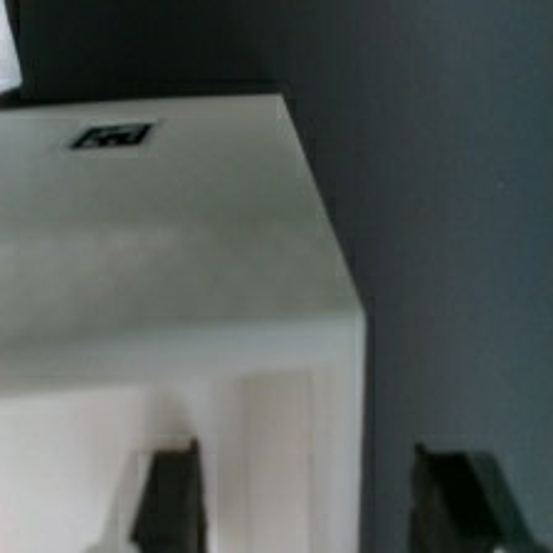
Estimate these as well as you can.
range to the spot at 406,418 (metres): 0.204
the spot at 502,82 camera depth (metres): 0.172
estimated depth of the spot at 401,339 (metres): 0.193
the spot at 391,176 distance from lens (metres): 0.176
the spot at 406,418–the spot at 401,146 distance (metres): 0.081
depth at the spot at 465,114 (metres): 0.173
